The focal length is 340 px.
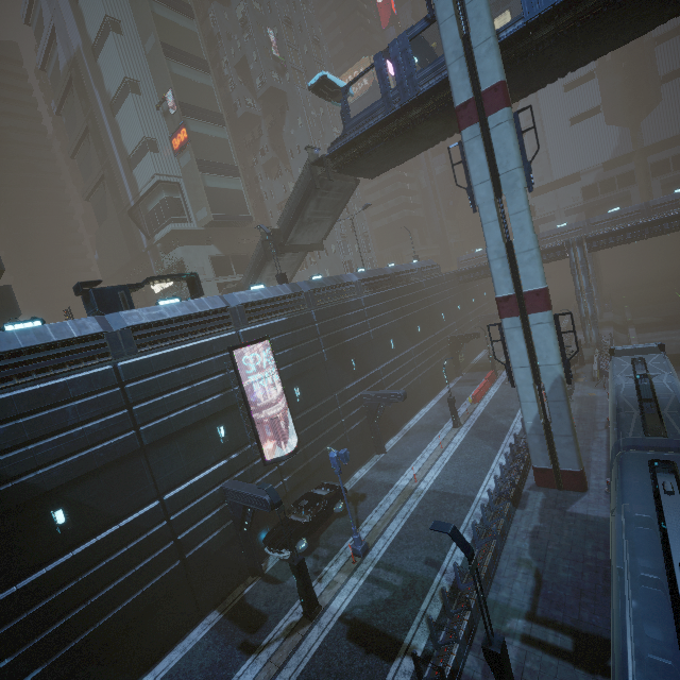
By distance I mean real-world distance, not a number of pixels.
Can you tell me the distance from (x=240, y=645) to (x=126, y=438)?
9.35 metres

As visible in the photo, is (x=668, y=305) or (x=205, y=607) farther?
(x=668, y=305)

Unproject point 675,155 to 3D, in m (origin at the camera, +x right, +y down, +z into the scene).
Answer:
(56.35, -30.99, 57.16)

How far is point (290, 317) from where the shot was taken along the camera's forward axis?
21391 millimetres

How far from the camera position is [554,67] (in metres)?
16.5

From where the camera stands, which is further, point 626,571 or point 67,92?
point 67,92

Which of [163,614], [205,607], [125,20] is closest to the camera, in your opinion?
[163,614]

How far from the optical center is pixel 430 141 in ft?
70.3

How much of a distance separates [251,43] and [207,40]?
32.6 feet

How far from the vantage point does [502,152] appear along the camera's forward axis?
15.0 metres

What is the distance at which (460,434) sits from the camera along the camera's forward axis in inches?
1016

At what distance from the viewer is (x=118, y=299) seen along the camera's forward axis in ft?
54.6

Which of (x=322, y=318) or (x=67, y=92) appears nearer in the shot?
(x=322, y=318)

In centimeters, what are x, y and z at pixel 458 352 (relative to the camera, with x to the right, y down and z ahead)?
(1360, 140, 3903)

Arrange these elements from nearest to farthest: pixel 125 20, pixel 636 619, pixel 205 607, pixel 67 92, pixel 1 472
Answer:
1. pixel 636 619
2. pixel 1 472
3. pixel 205 607
4. pixel 125 20
5. pixel 67 92

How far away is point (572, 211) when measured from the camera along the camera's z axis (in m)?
67.0

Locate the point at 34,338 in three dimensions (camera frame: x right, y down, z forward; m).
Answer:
(-11.27, -0.06, 12.55)

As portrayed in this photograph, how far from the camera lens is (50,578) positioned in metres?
11.5

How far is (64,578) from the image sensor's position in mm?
11758

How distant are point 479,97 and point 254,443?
19.6 m

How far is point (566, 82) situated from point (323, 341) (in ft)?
248

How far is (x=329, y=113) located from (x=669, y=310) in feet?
187

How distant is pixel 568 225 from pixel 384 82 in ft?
137
